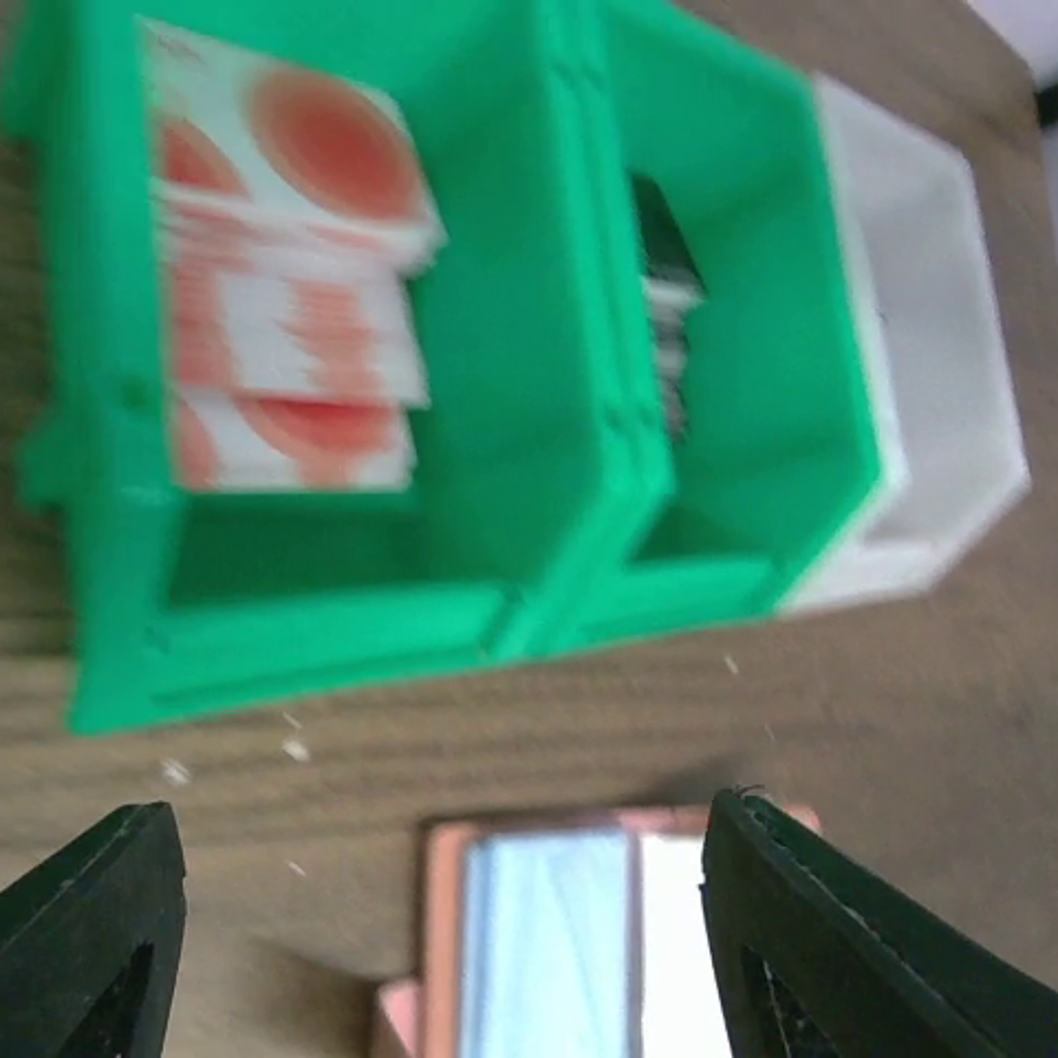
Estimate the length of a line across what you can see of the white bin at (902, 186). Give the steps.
Real size ~ 18.8 cm
Edge pixels: (903, 594), (929, 136)
Size in pixels = sqrt((929 - 903)**2 + (594 - 136)**2) = 459 px
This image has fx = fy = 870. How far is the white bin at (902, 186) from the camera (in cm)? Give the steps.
Depth = focal length * real size / size in pixels = 870 * 18.8 / 459 = 35.6 cm
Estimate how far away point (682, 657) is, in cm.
32.9
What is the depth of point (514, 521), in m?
0.23
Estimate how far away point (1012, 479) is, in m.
0.35
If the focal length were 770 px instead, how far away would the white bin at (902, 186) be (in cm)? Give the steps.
Depth = focal length * real size / size in pixels = 770 * 18.8 / 459 = 31.5 cm
